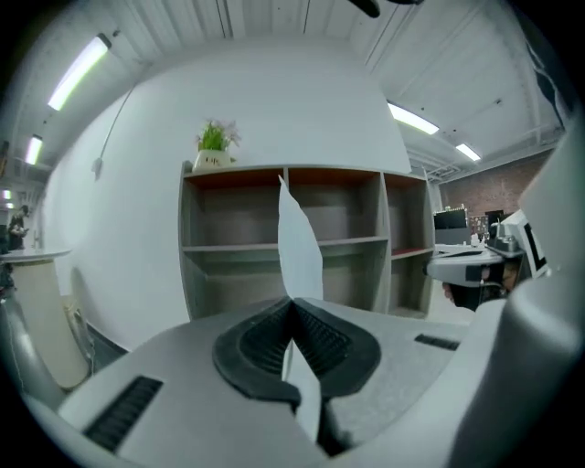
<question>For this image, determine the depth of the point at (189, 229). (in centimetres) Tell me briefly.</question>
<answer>Approximately 36.5cm.</answer>
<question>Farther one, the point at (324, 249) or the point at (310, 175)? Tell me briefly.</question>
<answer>The point at (324, 249) sits farther back.</answer>
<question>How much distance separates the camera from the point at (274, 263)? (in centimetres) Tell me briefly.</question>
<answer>I'd estimate 47.1cm.</answer>
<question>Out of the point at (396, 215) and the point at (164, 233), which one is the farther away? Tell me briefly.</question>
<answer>The more distant is the point at (396, 215).</answer>
